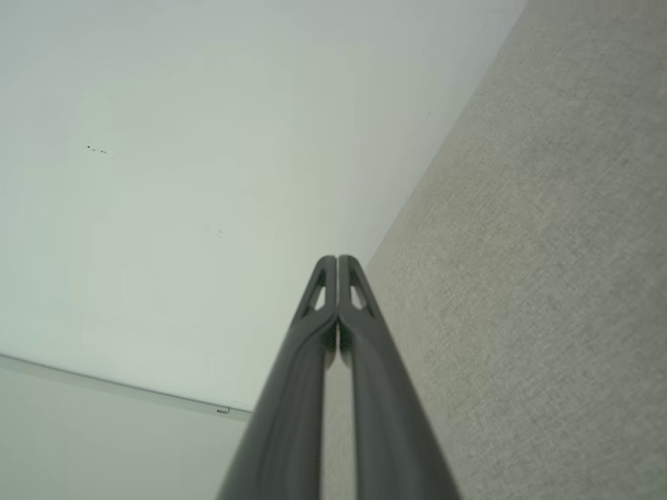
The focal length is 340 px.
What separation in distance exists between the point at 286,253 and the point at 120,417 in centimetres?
76.2

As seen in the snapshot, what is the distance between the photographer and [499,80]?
1.000 ft

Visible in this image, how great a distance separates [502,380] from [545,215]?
100 mm

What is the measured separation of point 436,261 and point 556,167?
0.122 metres

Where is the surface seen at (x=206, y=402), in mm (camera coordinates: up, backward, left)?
(-466, -1035, 390)

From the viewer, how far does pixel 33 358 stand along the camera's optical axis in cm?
92.8

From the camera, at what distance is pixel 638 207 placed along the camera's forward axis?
0.500 feet

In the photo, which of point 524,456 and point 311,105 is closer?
point 524,456

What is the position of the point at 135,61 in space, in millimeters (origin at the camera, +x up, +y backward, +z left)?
(301, -528, 316)

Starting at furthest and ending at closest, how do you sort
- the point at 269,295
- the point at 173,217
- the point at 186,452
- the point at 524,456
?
the point at 186,452
the point at 269,295
the point at 173,217
the point at 524,456

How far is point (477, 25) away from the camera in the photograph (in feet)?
1.644

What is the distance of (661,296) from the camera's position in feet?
0.440

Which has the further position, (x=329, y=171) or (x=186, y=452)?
(x=186, y=452)

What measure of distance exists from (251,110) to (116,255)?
0.446 meters

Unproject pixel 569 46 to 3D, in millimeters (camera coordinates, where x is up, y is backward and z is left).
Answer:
(140, -227, -163)

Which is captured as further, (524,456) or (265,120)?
(265,120)

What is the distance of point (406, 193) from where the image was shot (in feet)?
2.138

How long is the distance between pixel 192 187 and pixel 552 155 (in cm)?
59.8

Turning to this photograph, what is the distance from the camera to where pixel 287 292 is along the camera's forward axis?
2.589 feet

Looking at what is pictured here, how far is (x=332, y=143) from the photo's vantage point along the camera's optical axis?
1.967 feet

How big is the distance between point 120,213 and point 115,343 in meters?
0.409

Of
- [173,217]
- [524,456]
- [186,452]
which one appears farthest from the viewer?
[186,452]

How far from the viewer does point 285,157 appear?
614 mm
